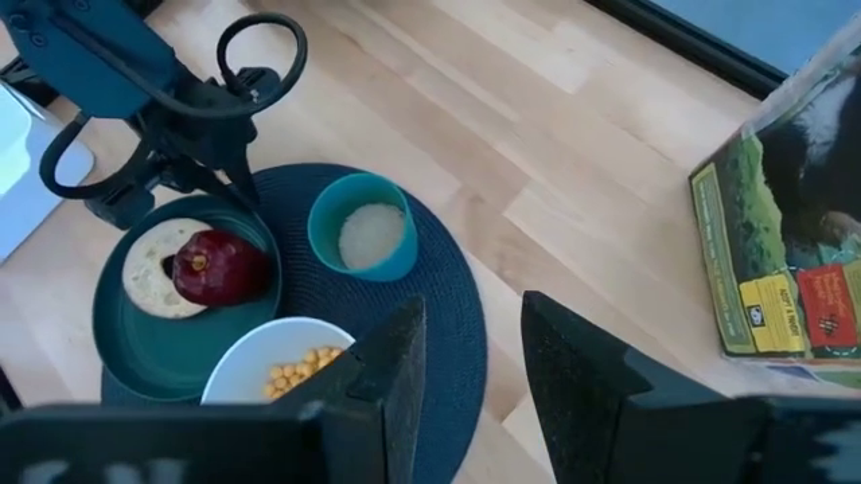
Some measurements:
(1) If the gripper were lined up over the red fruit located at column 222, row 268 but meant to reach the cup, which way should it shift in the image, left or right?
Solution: right
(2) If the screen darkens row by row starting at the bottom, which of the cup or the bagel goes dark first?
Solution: the bagel
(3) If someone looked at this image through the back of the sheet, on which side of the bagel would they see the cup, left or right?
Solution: left
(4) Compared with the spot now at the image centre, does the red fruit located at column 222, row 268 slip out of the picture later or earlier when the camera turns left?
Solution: later
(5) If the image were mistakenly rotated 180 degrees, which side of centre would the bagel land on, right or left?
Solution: right
